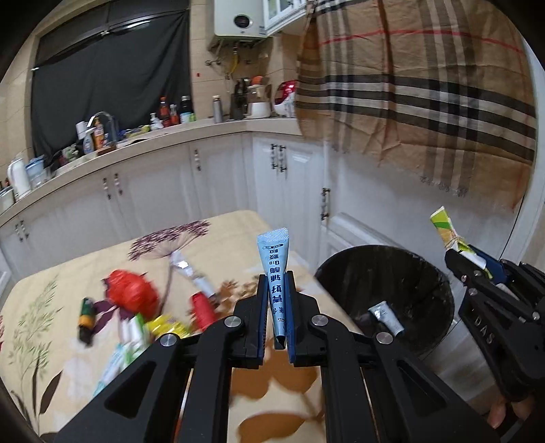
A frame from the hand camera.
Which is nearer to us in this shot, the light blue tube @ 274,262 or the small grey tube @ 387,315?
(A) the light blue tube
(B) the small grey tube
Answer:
A
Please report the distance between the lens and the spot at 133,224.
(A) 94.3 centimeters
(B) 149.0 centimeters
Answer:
A
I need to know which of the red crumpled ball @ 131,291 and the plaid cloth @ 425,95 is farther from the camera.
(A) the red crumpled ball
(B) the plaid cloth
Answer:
B
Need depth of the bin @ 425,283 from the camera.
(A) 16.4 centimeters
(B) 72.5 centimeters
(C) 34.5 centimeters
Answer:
C
